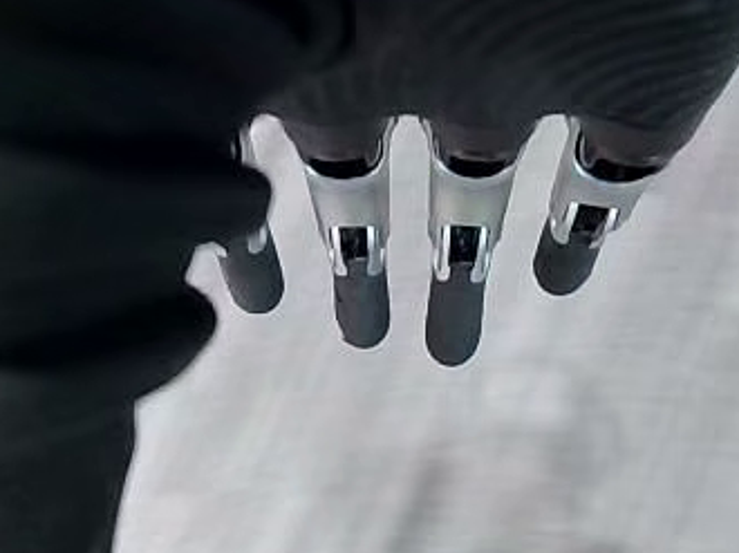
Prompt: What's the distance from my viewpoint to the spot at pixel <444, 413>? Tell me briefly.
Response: Close to 60.0 centimetres.

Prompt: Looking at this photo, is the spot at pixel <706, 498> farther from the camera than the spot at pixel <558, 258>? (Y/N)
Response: Y

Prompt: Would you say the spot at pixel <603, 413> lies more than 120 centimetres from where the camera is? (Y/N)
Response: N

